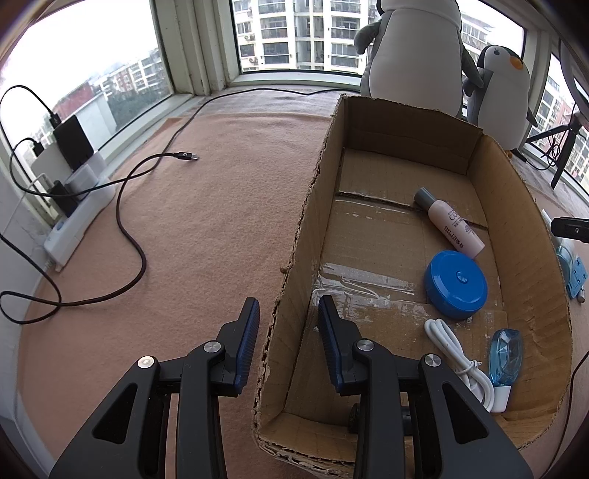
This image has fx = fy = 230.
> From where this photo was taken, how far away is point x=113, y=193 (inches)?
8.4 in
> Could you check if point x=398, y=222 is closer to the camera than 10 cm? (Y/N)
N
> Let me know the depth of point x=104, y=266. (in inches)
6.2 in
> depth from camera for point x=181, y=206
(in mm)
192 mm
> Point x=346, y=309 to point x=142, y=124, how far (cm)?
42.7 cm
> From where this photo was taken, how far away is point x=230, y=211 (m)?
0.183 m
